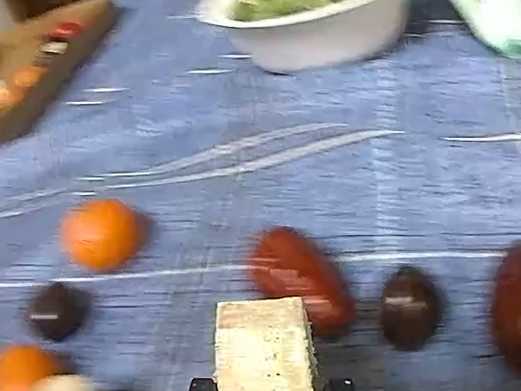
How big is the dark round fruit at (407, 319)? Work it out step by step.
Actual size ≈ 2.6 cm
Endpoints: (401, 349), (420, 270)
Size in pixels = √((420 − 401)² + (349 − 270)²) = 81 px
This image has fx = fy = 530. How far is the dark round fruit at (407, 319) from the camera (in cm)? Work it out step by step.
Depth = focal length × actual size / size in pixels = 530 × 2.6 / 81 = 17.0 cm
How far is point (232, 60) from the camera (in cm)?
38.5
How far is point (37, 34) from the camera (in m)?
0.619
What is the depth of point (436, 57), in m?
0.287
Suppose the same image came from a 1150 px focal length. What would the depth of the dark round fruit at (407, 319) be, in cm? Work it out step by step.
Depth = focal length × actual size / size in pixels = 1150 × 2.6 / 81 = 36.9 cm
